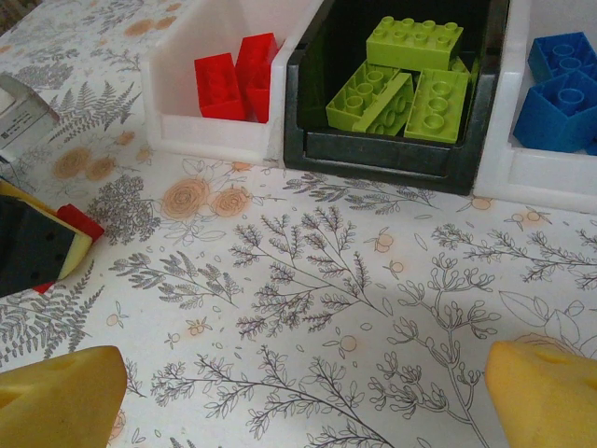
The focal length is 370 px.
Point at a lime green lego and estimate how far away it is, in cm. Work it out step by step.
Position in the image: (415, 42)
Opposite edges: (367, 40), (453, 48)
Size in the image = √((453 − 367)² + (48 − 40)²) = 86 px
Actual size ≈ 6.3 cm
Distance = focal length × actual size ÷ size in the image = 370 × 6.3 ÷ 86 = 27.1 cm
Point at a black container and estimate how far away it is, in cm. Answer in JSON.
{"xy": [382, 154], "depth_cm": 22.3}
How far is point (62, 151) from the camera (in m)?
0.364
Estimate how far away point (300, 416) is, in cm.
18.9
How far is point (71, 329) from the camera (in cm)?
24.9
